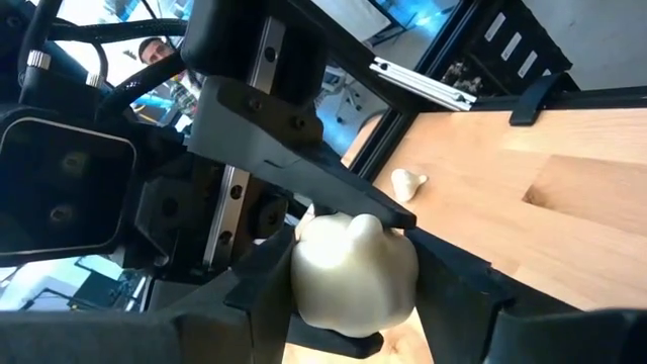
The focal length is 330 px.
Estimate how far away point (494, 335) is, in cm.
6.1
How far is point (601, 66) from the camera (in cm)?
115.9
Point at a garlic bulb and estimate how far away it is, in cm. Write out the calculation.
Position in the image: (354, 257)
Edge pixels: (352, 336), (356, 216)
Size in the image = √((356 − 352)² + (336 − 216)²) = 120 px
Real size ≈ 3.0 cm
Distance from the camera = focal length × real size ÷ size in the image = 330 × 3.0 ÷ 120 = 8.2 cm
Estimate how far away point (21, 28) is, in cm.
14.2
